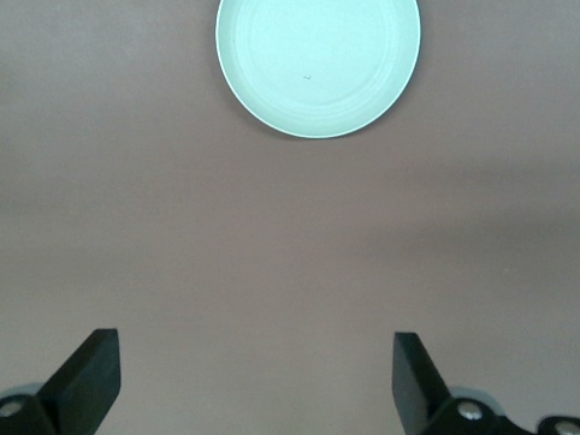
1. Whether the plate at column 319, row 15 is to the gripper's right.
yes
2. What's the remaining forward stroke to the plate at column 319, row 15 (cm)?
39.2
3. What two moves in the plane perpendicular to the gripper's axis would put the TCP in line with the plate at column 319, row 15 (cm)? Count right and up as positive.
(4.6, 19.6)
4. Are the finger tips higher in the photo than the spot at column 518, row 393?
yes
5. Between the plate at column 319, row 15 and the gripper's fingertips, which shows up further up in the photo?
the plate at column 319, row 15
